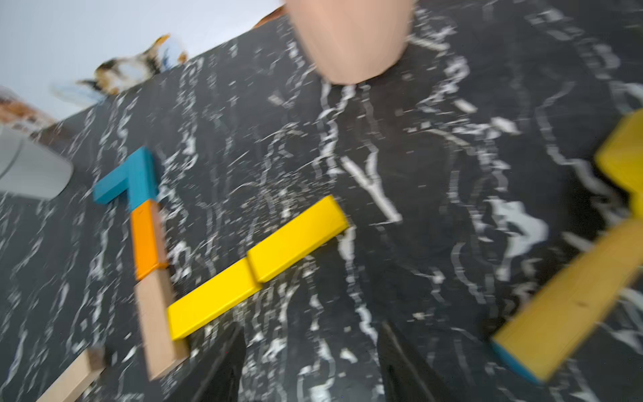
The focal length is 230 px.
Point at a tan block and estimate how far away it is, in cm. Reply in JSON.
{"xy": [166, 352], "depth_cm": 20.2}
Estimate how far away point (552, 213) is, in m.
0.160
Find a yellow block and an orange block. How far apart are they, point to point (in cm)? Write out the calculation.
Yellow block: pixel (322, 222), depth ~ 19.5 cm
Orange block: pixel (150, 256), depth ~ 24.5 cm
Gap across the image ~ 18.8 cm
Depth gap = 24.5 - 19.5 = 5.0 cm
Total distance = sqrt(gap across the image**2 + depth gap**2) = sqrt(18.8**2 + 5.0**2) = 19.5 cm
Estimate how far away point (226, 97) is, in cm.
31.9
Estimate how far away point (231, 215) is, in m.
0.248
